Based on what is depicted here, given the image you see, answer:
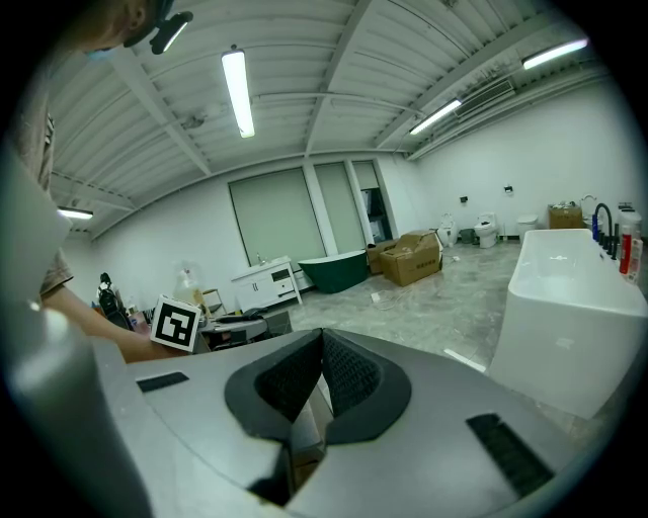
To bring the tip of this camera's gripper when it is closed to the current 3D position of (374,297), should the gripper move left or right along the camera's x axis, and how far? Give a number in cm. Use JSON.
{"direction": "right", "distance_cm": 68.8}

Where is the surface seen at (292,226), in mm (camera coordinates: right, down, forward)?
(-629, -616, 3007)

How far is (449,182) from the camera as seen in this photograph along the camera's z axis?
2.988m

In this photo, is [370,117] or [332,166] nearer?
[370,117]

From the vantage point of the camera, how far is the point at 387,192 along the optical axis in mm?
3413

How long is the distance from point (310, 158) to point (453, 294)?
3.447m

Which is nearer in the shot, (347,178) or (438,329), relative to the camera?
(438,329)

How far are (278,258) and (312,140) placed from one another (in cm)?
228.9

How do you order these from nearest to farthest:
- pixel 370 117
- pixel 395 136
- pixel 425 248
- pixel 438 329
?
1. pixel 438 329
2. pixel 425 248
3. pixel 370 117
4. pixel 395 136

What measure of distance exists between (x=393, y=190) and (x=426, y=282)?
2562 millimetres

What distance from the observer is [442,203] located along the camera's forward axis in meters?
3.347

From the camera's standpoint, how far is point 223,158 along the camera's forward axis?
7.239 ft

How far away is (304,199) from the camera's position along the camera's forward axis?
120.53 inches

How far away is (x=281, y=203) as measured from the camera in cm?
293.8

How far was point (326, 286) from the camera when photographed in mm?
2564

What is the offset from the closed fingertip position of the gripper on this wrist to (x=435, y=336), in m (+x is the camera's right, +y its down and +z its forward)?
(0.923, 0.597, 0.895)

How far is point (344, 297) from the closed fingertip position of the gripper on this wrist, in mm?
2273

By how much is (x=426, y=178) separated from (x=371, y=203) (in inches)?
75.25

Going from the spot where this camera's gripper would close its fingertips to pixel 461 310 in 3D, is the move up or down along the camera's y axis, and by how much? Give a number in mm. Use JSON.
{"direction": "down", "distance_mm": 461}

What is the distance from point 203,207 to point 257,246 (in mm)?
1336

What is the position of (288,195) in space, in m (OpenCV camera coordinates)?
(-0.722, -1.246, 2.964)

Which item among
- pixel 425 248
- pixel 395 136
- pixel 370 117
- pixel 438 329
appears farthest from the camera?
pixel 395 136

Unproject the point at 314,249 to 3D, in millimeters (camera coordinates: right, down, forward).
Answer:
(-187, -152, 3148)

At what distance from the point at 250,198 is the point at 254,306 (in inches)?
79.80

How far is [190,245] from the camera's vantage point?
2381 mm

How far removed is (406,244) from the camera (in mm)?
2245

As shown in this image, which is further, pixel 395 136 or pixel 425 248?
pixel 395 136
